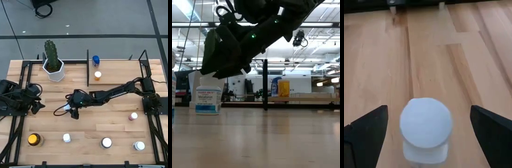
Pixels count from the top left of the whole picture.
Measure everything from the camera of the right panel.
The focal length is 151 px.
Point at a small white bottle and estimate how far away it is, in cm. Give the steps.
Position in the image: (425, 126)
Endpoints: (401, 132), (451, 132)
Apparent span = 451 - 401 = 50 px
True span ≈ 3.5 cm
Distance = focal length × true span / apparent span = 151 × 3.5 / 50 = 10.6 cm
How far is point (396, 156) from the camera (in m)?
0.174
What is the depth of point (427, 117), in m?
0.111
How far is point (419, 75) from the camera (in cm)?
23.7
